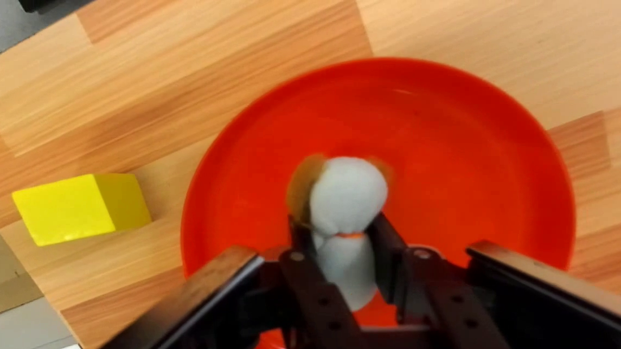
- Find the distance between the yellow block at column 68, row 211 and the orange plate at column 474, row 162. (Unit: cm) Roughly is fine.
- 19cm
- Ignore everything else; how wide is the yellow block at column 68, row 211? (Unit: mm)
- 29mm
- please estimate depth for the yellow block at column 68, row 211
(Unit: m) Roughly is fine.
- 0.18m
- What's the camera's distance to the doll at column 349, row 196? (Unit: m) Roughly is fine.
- 0.16m
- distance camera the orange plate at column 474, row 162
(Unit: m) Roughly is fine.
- 0.19m
